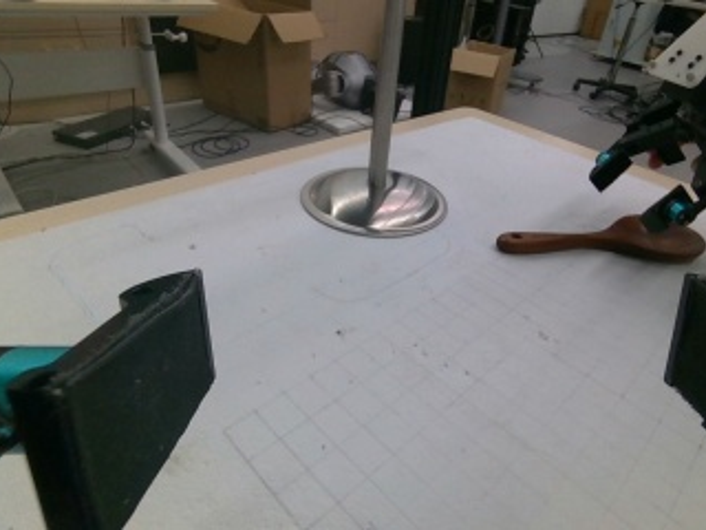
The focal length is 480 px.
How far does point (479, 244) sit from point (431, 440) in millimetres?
224

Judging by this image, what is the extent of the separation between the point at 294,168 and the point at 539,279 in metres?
0.297

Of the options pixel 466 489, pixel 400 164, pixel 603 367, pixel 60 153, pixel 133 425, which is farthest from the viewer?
pixel 60 153

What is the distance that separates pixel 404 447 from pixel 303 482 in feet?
0.186

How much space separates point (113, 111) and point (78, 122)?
7.28 inches

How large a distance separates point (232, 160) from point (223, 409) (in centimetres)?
190.7

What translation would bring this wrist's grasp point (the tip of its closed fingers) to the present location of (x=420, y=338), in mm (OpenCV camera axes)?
(28, 44, 218)

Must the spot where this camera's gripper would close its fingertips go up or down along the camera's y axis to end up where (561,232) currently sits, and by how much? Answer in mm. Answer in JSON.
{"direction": "up", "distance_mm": 40}

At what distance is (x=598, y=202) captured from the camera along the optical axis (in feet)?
1.758

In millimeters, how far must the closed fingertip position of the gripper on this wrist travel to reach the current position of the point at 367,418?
180

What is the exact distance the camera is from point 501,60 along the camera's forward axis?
2.618 m

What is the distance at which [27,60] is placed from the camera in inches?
66.37

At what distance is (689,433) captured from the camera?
0.273 meters

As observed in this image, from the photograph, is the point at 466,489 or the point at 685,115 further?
the point at 685,115

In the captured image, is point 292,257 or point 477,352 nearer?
point 477,352

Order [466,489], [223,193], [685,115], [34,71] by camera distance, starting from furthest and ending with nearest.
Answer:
[34,71] > [223,193] > [685,115] > [466,489]

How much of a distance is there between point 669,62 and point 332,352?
0.342 meters

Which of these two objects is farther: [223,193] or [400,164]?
[400,164]

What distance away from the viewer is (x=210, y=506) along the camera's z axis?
23.0 centimetres

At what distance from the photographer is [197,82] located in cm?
258.3

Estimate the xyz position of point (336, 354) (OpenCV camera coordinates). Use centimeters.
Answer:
(-1.0, 5.8, 31.4)

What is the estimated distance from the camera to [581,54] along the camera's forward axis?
4.676 metres

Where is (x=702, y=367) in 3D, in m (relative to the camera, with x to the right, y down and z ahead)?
(0.058, 0.017, 0.075)

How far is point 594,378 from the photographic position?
307 millimetres

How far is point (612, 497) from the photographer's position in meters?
0.239

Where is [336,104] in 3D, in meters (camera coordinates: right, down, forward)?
(-0.088, -0.891, 2.680)

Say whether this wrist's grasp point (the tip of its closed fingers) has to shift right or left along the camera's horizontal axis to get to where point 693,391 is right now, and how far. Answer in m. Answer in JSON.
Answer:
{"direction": "right", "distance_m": 0.040}
